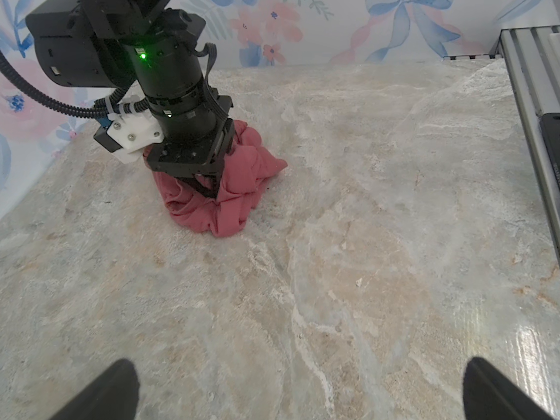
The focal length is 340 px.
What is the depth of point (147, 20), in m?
0.245
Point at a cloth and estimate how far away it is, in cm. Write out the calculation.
Position in the image: (219, 214)
Edge pixels: (172, 217), (271, 154)
Apparent span = sqrt((271 - 172)**2 + (217 - 154)**2) = 117 px
Real span ~ 14.2 cm
Depth = focal length * real span / apparent span = 340 * 14.2 / 117 = 41.3 cm
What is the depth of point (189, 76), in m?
0.296
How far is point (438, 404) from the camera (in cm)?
26.6
